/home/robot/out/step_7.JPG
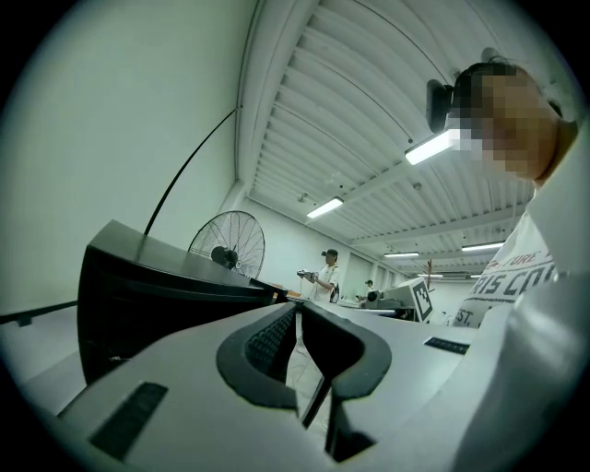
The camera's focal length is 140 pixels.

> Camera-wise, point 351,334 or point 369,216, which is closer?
point 351,334
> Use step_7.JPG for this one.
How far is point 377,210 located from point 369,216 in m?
0.29 m
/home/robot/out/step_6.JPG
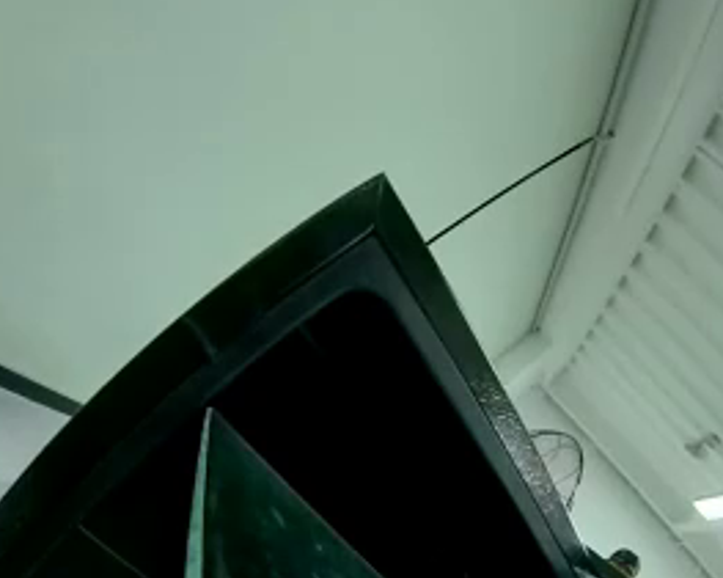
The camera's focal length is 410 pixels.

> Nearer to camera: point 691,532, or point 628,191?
point 628,191
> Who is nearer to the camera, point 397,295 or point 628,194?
point 397,295
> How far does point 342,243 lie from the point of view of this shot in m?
0.20 m
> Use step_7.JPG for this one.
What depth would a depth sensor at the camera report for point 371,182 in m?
1.86 m
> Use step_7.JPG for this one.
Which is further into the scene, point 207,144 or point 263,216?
point 263,216
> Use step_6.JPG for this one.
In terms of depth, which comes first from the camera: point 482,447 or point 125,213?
point 482,447
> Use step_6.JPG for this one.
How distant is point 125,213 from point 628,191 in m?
1.81 m
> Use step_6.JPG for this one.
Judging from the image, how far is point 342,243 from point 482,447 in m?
0.14 m
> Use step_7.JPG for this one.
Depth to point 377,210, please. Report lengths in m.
2.57 m
